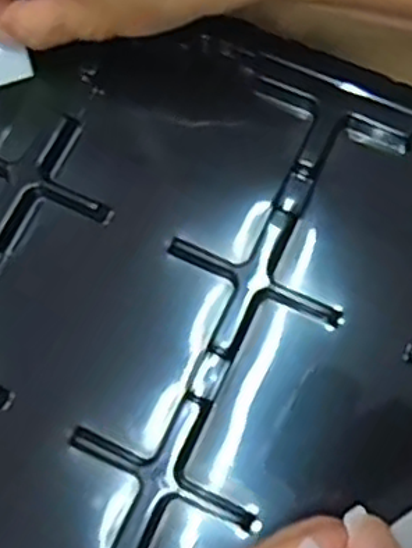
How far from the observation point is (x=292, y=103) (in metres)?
0.346

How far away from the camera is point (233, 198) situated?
0.429 metres

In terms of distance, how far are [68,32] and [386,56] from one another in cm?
14.6

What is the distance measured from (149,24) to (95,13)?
22 millimetres

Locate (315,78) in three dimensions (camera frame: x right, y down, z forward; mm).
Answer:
(48, -85, 340)

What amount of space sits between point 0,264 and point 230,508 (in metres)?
0.136

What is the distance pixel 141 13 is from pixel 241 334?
132 millimetres

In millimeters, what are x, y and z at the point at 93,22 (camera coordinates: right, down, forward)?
(-46, -102, 319)

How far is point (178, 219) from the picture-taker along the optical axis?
44.0 centimetres

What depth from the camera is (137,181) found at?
16.82 inches

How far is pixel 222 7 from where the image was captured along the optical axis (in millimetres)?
301

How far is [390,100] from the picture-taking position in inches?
13.09

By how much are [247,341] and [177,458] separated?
0.051m

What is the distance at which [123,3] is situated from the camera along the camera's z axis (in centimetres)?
30.2

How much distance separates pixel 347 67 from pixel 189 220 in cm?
13.6

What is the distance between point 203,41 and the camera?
1.144 ft

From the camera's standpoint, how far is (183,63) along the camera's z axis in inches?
14.45

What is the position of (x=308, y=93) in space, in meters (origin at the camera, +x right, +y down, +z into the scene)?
(0.044, -0.078, 0.339)
